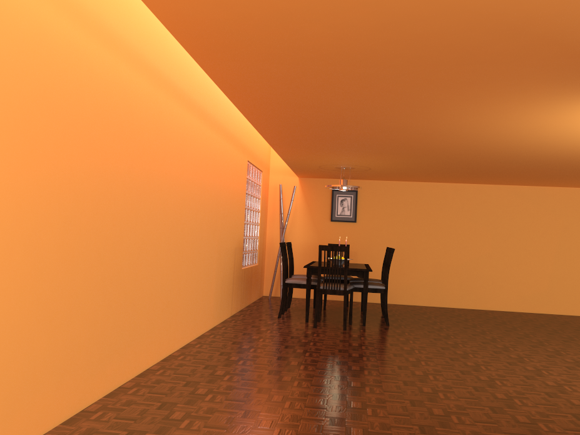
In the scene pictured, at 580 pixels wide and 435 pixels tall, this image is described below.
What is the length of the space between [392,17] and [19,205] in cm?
157

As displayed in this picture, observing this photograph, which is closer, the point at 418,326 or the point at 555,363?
the point at 555,363

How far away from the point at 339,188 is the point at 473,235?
7.52 feet

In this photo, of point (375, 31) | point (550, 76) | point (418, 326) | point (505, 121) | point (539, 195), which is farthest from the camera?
point (539, 195)

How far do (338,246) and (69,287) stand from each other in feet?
10.5

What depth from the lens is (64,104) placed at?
7.66 feet

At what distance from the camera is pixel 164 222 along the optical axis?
144 inches

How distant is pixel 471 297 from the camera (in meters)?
7.63

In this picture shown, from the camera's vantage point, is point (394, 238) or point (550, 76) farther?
point (394, 238)

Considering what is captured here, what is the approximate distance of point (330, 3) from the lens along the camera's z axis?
1.99m

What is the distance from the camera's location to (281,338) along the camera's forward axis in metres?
4.73

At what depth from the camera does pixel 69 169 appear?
7.88ft

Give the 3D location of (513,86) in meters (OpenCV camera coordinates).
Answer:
(1.17, -0.69, 2.92)

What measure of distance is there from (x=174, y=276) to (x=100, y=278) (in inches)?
45.7

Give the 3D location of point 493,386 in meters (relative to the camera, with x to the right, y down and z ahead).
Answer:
(1.27, 1.05, 3.48)

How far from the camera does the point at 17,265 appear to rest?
2.06 metres

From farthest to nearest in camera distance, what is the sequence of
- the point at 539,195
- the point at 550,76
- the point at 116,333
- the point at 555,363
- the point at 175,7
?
the point at 539,195
the point at 555,363
the point at 116,333
the point at 550,76
the point at 175,7

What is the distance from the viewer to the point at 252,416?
8.73ft

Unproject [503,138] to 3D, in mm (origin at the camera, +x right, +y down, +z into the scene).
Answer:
(1672, -616, 4352)

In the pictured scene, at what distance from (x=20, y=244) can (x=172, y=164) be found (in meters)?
1.75

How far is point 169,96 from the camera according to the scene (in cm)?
364

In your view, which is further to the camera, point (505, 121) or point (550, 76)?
point (505, 121)

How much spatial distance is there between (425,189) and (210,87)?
13.4ft
